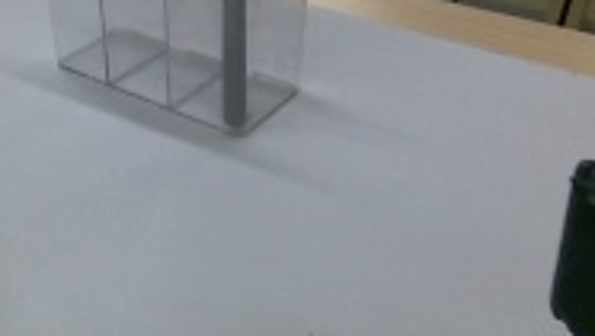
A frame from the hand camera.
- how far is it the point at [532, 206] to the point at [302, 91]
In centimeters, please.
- 12.3 cm
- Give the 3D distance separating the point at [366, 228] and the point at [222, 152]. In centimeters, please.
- 7.6 cm
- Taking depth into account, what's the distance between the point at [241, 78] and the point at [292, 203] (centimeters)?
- 6.1 cm
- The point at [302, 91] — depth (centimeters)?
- 36.6 cm
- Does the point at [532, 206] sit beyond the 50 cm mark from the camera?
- no
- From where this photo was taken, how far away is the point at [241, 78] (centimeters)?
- 31.0 cm
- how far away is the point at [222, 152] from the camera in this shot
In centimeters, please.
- 31.8 cm
